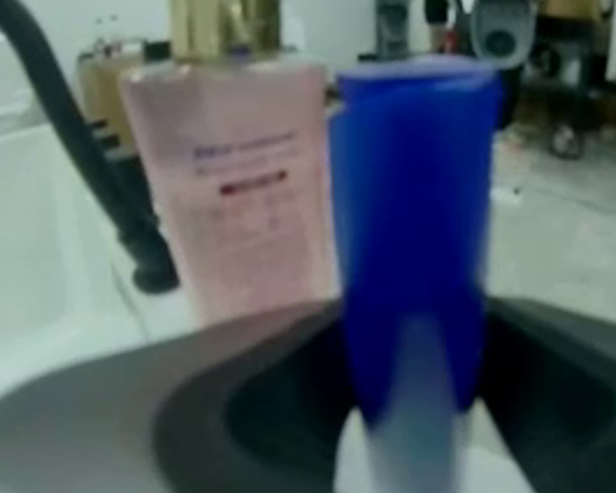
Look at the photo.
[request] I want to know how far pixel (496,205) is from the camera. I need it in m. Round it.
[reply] ~1.35m
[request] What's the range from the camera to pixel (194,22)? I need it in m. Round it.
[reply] ~0.10m
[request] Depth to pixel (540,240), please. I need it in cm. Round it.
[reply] ~112cm
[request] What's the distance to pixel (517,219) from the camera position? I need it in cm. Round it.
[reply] ~125cm
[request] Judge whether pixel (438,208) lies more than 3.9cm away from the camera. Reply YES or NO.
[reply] YES
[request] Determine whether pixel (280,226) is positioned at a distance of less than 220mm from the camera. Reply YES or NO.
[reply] YES
